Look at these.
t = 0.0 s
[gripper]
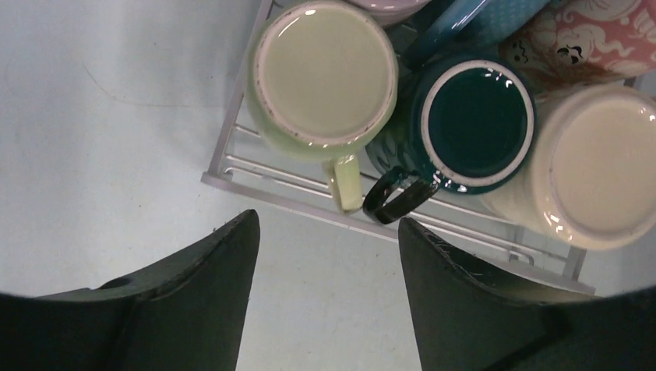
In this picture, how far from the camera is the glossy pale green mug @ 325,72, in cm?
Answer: Approximately 17.1cm
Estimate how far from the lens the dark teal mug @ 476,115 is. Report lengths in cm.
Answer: Approximately 18.8cm
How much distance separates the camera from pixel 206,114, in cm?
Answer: Approximately 29.0cm
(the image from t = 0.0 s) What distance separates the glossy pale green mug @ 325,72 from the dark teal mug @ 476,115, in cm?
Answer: Approximately 8.9cm
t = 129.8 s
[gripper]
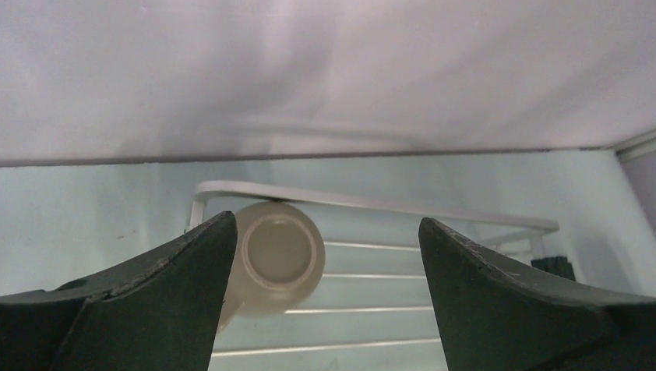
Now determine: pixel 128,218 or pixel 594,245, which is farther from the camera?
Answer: Pixel 594,245
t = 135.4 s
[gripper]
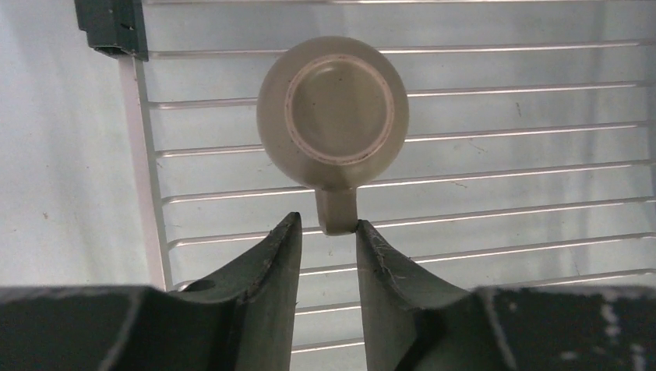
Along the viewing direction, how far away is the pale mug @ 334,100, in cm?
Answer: Approximately 11.7cm
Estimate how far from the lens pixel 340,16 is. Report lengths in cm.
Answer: Approximately 21.0cm
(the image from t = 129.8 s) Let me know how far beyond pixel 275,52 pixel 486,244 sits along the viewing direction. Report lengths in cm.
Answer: Approximately 17.5cm
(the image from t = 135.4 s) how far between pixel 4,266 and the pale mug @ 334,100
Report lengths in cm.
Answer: Approximately 24.1cm
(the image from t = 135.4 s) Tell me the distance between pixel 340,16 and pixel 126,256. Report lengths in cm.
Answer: Approximately 20.7cm
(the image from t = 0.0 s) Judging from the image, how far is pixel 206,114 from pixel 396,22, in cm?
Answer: Approximately 17.5cm
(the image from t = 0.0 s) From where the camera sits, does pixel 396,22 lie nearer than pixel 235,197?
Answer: Yes
